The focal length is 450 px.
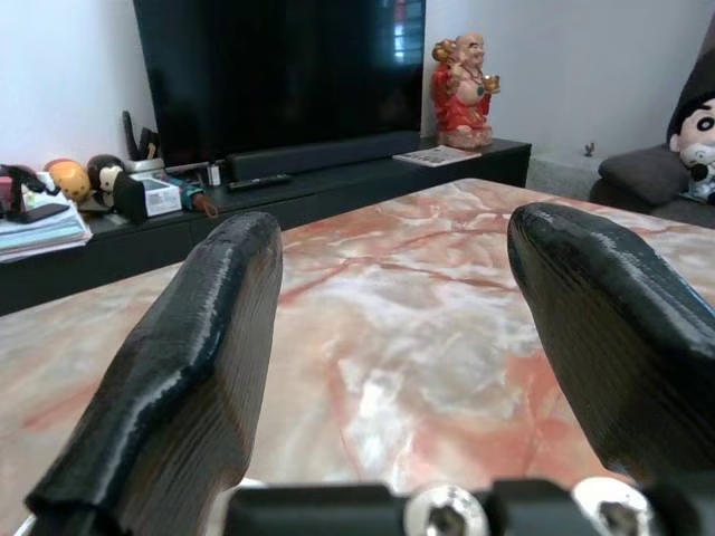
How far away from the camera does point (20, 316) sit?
0.41 m

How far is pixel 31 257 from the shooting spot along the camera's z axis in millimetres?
943

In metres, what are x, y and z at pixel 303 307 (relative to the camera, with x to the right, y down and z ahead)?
(-0.044, 0.039, 0.405)

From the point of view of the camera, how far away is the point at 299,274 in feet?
1.53

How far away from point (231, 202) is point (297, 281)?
0.81m

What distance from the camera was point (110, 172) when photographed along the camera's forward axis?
124.7 cm

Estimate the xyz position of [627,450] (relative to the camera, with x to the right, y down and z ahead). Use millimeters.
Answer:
(40, 27, 66)

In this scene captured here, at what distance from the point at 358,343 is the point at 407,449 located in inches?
4.22

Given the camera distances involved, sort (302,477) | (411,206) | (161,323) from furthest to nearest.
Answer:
(411,206)
(302,477)
(161,323)

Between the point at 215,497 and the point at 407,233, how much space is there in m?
0.51

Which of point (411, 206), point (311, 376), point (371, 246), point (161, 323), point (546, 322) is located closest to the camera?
point (161, 323)

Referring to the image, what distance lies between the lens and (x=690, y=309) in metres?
0.06

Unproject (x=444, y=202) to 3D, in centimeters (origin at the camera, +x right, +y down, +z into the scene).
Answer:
(13.6, -9.2, 68.0)

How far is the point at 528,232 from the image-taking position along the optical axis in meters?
0.09

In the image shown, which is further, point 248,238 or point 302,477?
point 302,477

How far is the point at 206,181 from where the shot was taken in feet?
4.50

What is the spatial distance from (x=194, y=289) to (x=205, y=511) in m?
0.03

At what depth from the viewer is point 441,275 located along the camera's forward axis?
45.8 centimetres

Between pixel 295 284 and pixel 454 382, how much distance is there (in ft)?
0.64

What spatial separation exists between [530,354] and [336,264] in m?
0.22

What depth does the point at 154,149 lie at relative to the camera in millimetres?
1362

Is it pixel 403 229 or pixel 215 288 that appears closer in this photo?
pixel 215 288

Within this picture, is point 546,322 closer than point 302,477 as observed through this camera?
Yes
